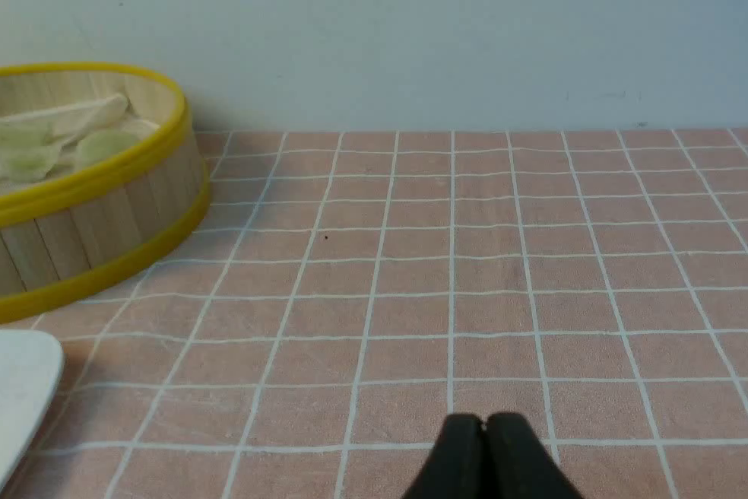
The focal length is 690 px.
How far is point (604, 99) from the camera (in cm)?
60.1
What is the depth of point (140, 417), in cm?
33.3
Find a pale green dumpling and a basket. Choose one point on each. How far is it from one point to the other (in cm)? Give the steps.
Pale green dumpling: pixel (103, 143), depth: about 52.2 cm
Basket: pixel (63, 236), depth: about 39.7 cm
Offset in the image plane: about 9.0 cm
Depth offset = 52.2 - 39.7 = 12.5 cm
Straight-line distance = sqrt(offset in the image plane^2 + depth offset^2) = sqrt(9.0^2 + 12.5^2) = 15.4 cm
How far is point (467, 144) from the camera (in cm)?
59.5
